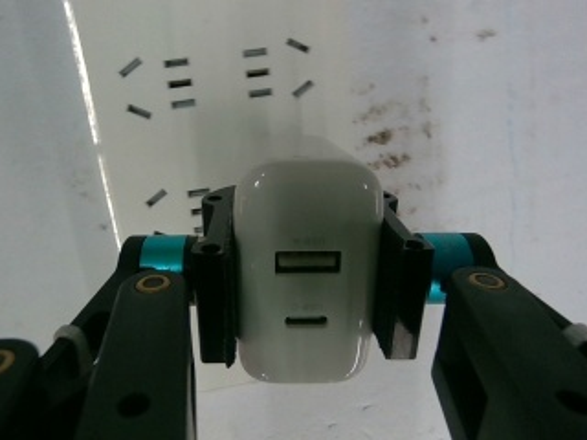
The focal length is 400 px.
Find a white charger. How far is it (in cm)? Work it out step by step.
Pixel: (309, 197)
Endpoints: (239, 260), (376, 260)
Size in the image = 376 - 239 = 137 px
Real size ≈ 3.1 cm
Depth = focal length × real size / size in the image = 400 × 3.1 / 137 = 9.1 cm
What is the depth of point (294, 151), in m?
0.136
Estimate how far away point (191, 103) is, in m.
0.129
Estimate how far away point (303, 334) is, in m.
0.093
